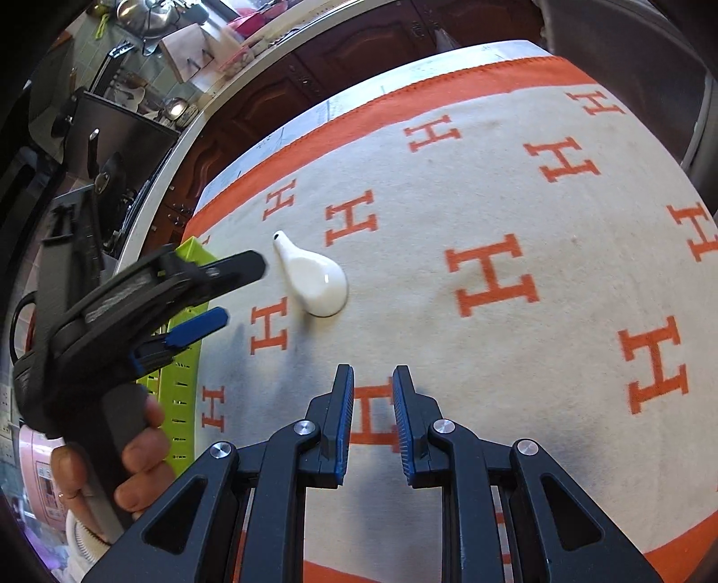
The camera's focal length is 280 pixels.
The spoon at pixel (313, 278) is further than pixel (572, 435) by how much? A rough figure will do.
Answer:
93 millimetres.
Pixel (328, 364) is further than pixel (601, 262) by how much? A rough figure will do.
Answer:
65 millimetres.
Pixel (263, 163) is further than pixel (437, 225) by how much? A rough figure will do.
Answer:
168 millimetres.
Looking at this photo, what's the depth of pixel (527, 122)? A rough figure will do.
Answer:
163 millimetres.
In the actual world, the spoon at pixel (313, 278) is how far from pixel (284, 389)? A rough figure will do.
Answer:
85 millimetres.
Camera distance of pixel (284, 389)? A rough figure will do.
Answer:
192 millimetres.
